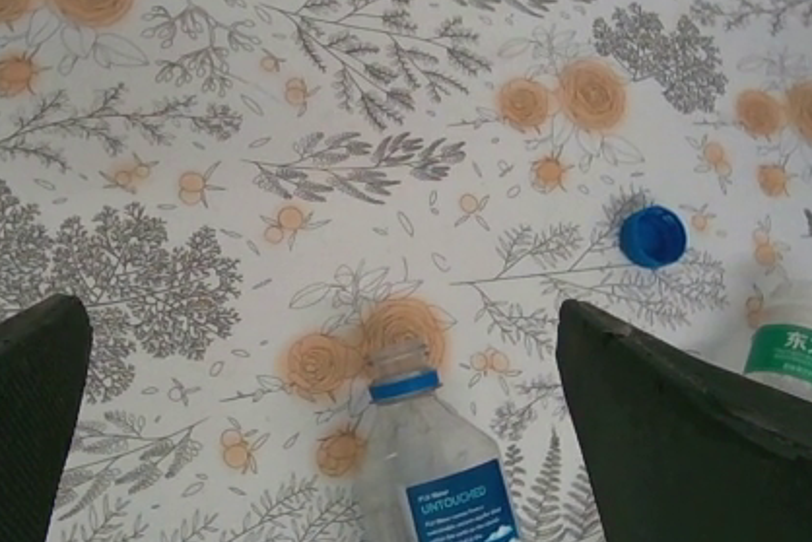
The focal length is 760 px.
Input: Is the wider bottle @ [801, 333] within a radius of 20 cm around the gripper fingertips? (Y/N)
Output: N
